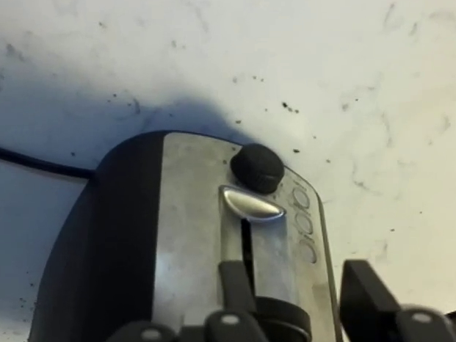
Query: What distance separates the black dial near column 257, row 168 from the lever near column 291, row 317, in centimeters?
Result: 9.1 cm.
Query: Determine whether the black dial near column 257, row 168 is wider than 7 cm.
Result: No.
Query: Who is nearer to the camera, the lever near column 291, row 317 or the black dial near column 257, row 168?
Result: The lever.
